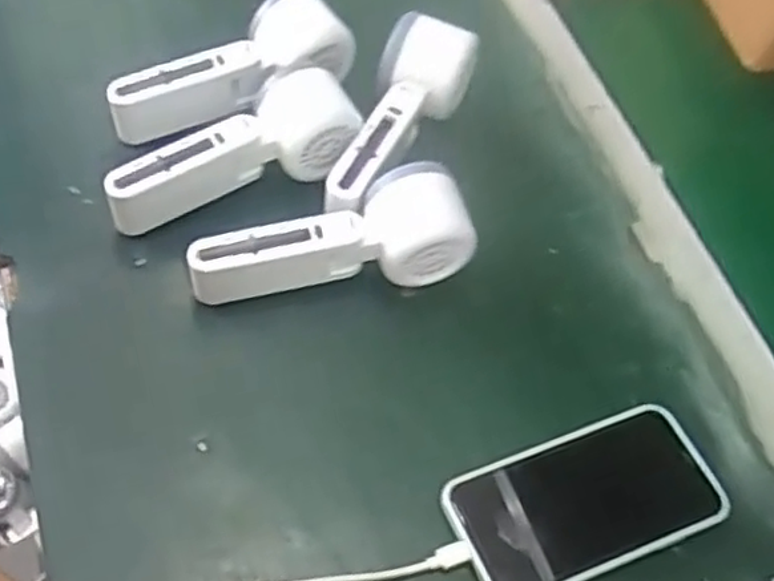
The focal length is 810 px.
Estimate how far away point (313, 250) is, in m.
0.462
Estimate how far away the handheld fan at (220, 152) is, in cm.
51.2
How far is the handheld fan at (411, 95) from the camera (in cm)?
52.3
